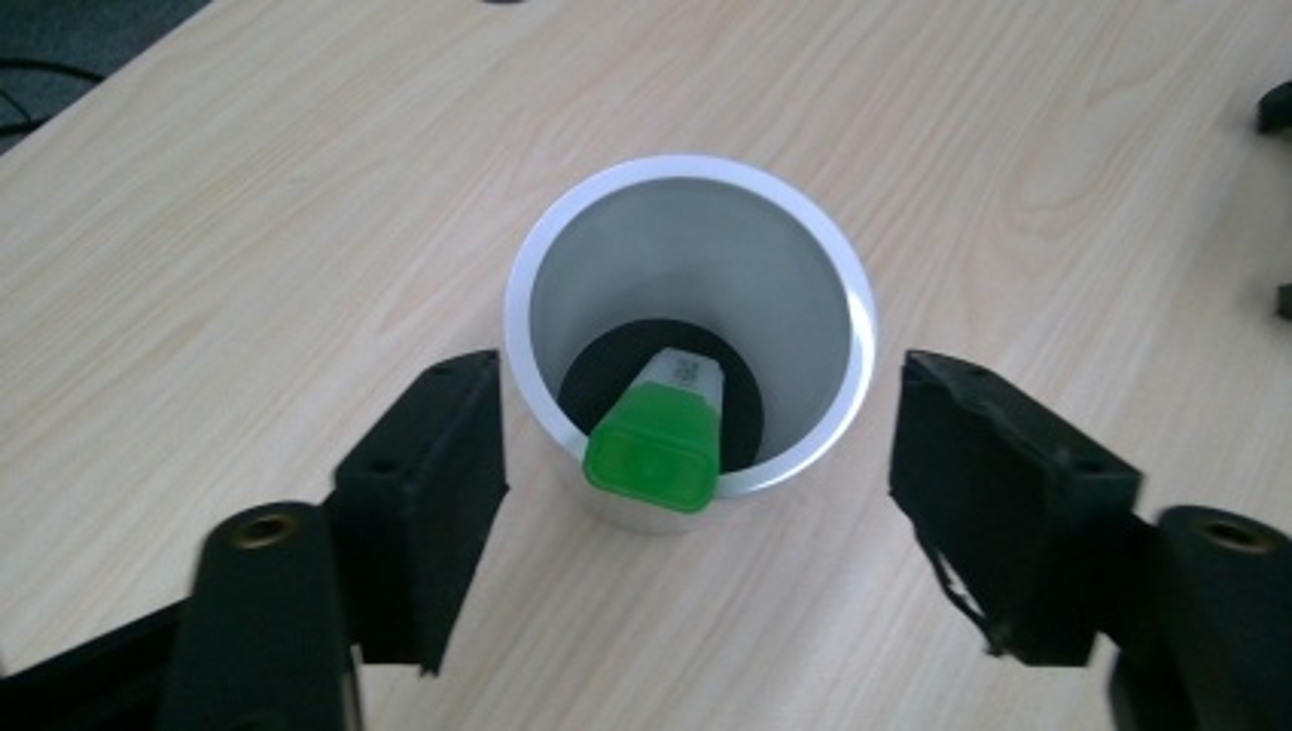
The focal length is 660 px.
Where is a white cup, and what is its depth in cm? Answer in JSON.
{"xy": [684, 239], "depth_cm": 19.1}
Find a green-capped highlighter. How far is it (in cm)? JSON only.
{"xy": [653, 443], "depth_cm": 11.9}
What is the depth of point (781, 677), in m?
0.215
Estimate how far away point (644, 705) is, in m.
0.211
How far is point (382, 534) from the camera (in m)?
0.071
